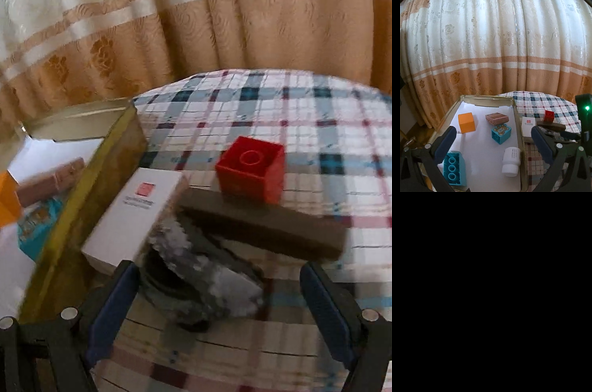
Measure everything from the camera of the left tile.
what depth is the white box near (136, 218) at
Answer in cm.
14.4
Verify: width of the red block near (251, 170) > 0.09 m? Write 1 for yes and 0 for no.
0
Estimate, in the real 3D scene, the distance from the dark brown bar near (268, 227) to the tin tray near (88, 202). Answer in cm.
11.5
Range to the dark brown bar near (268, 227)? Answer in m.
0.128
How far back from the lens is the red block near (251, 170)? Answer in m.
0.137
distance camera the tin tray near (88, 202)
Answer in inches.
5.8
